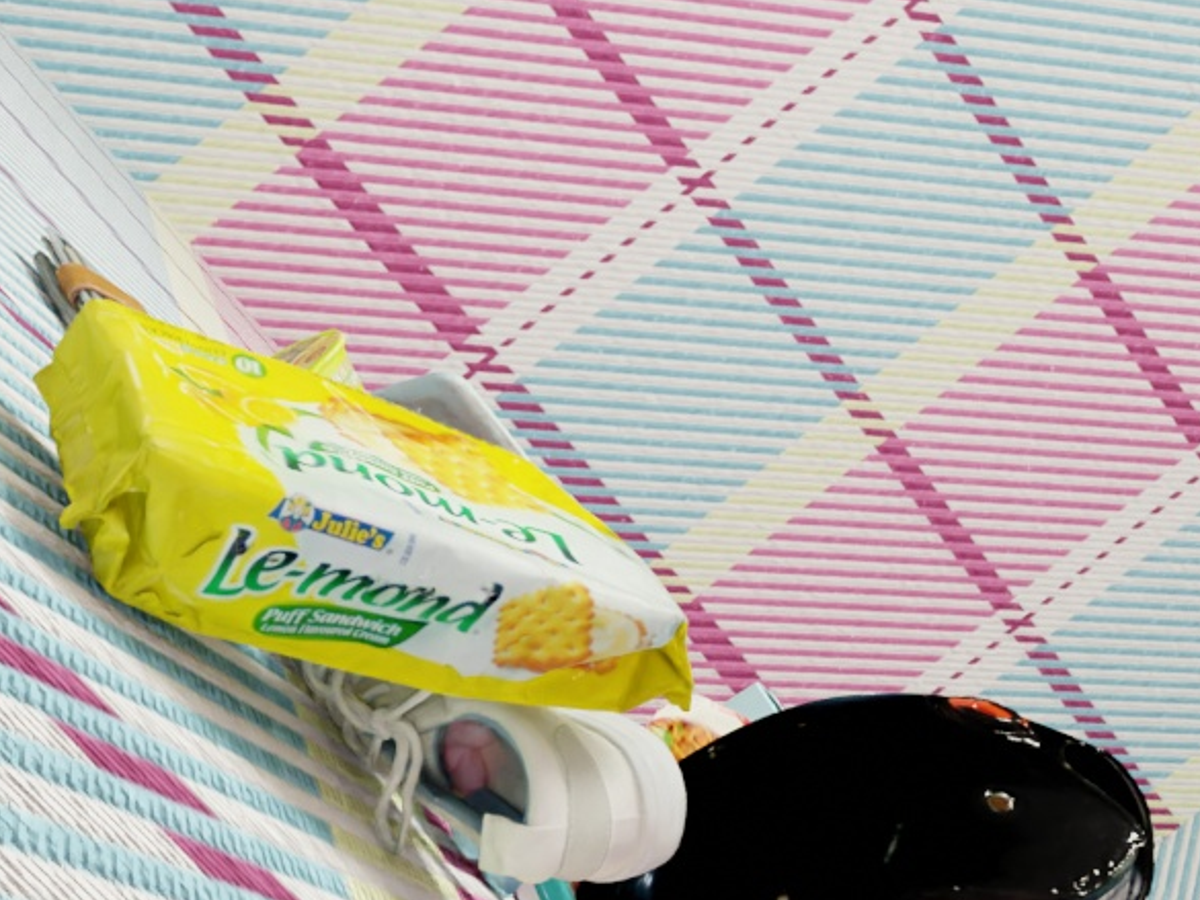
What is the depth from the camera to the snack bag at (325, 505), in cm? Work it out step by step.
Edges: (50, 430), (684, 646)
Physical span across the line of sight ≈ 25.0 cm
Span in pixels = sqrt((684 - 50)^2 + (646 - 430)^2) = 670 px
Focal length ≈ 1880 px
Distance = focal length * physical span / span in pixels = 1880 * 25.0 / 670 = 70.1 cm
